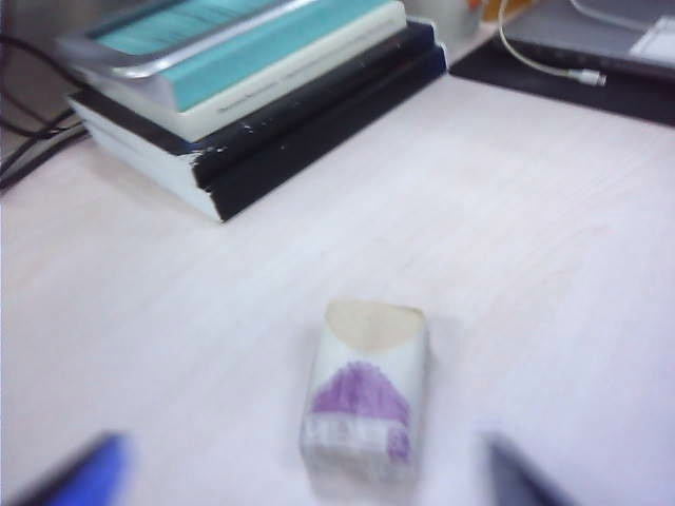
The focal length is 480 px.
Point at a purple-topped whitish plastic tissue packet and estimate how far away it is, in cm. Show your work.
Position in the image: (364, 403)
Edges: (354, 474), (380, 304)
Size in the image = sqrt((380 - 354)**2 + (474 - 304)**2) = 172 px
Actual size ~ 7.7 cm
Depth = focal length * actual size / size in the image = 480 * 7.7 / 172 = 21.5 cm
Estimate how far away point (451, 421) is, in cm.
22.7
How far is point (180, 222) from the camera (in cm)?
36.4
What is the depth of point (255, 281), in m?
0.309
